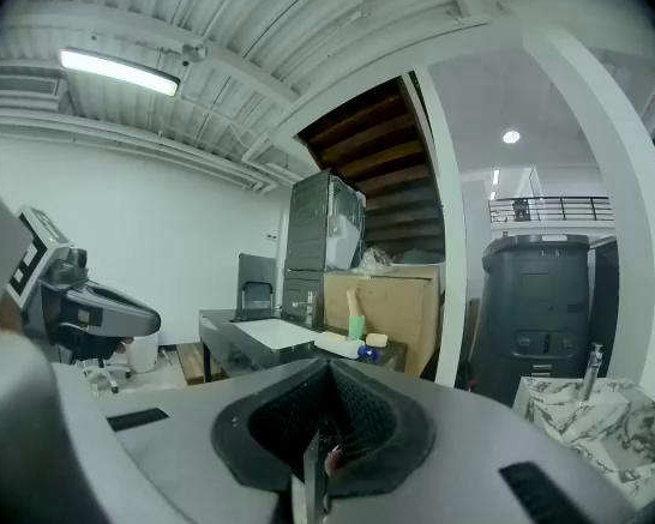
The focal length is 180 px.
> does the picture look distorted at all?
yeah, it has a wide fisheye look with curved lines and dark corners.
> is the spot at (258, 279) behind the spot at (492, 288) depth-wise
yes
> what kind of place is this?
it looks like an indoor workshop or storage area with white walls and an exposed ceiling.
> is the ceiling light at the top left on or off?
it's on
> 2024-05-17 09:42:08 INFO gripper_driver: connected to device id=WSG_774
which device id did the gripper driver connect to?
WSG_774
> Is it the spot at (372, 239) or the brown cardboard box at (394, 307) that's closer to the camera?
the brown cardboard box at (394, 307)
